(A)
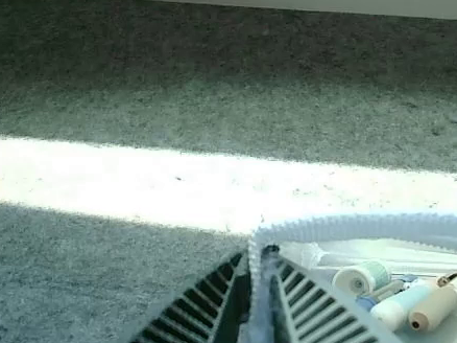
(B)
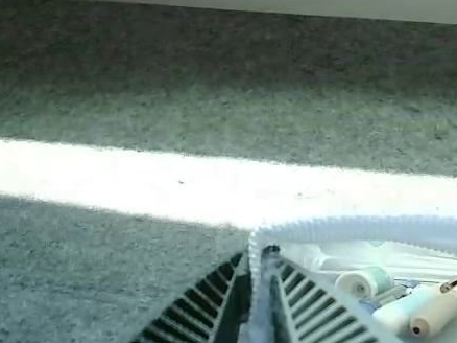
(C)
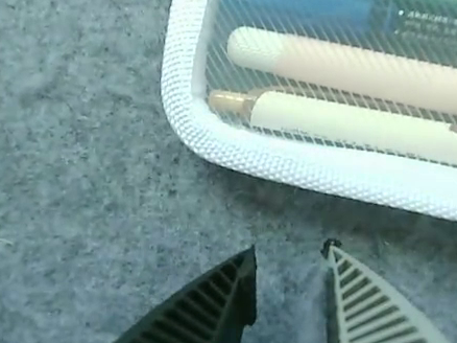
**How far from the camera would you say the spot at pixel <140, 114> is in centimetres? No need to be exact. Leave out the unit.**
13

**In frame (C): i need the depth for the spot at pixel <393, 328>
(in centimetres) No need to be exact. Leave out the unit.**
9

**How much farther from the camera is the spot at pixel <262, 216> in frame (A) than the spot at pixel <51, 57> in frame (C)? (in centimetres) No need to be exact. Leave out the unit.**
13

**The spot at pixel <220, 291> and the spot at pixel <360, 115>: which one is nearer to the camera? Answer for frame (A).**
spot at pixel <220, 291>

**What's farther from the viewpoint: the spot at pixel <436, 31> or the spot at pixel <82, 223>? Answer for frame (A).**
spot at pixel <436, 31>

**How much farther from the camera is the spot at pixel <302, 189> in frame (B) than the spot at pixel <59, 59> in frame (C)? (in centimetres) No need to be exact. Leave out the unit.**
14

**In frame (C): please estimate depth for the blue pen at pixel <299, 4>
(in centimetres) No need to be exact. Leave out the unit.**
13

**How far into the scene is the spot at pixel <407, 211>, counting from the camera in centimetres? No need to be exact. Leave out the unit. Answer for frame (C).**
12

